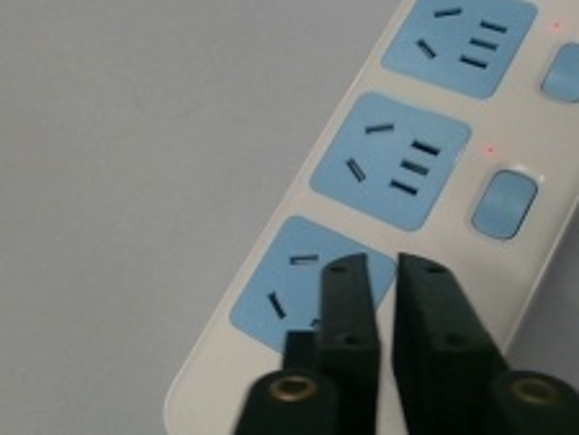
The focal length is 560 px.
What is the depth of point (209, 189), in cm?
19.8
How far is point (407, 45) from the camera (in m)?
0.160
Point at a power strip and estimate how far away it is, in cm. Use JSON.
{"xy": [449, 142], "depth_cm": 14.7}
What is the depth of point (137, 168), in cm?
20.9
